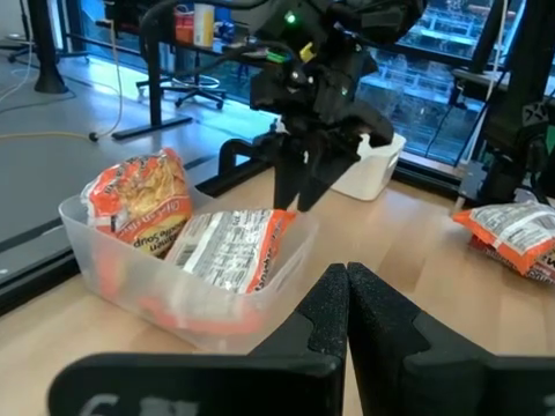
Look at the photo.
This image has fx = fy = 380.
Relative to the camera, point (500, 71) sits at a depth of 42.2in.
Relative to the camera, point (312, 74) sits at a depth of 13.7in.
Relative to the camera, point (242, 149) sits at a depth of 24.4in.
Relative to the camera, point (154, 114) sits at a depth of 120.3in.
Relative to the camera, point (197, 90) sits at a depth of 150.5in.
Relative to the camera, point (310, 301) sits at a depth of 3.1in.
